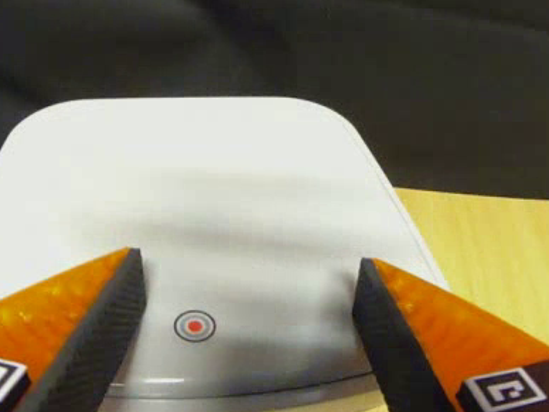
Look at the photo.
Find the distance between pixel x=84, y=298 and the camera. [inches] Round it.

Approximately 5 in.

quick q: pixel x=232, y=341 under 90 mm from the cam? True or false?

false

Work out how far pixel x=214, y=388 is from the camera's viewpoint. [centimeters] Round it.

Roughly 15 cm from the viewpoint.

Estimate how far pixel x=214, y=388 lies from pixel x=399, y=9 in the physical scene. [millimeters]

Straight line: 412 mm.

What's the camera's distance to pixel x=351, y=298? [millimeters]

Pixel x=351, y=298 sits about 177 mm away.

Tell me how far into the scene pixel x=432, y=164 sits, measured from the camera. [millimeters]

It's about 597 mm away.

